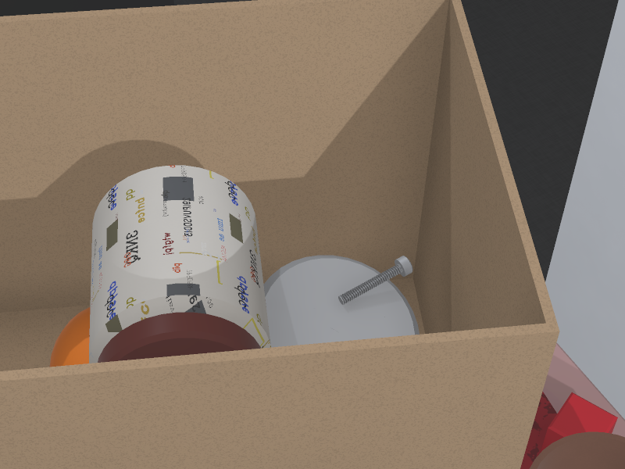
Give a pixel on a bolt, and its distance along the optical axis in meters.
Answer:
(379,279), 0.629 meters

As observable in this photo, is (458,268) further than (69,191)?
No

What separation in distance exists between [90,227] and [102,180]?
38 millimetres

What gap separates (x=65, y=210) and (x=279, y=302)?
142mm

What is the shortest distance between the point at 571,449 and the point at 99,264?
0.240 meters

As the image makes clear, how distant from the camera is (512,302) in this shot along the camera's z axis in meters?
0.529

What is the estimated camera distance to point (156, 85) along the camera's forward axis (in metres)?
0.624

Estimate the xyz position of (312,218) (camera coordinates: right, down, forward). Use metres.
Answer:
(0.000, -0.009, 0.715)

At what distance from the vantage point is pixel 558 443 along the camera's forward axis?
0.608 metres

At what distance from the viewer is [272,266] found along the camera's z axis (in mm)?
744

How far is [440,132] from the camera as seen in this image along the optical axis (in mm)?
651

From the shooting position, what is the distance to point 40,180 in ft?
2.182

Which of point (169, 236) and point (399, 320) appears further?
point (399, 320)

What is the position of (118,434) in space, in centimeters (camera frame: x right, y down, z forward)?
(-7.5, 7.7, 49.6)

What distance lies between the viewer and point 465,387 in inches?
19.70

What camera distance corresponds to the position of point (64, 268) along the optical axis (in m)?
0.722

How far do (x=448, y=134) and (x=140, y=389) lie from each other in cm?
23.0

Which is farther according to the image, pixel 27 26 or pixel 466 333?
pixel 27 26
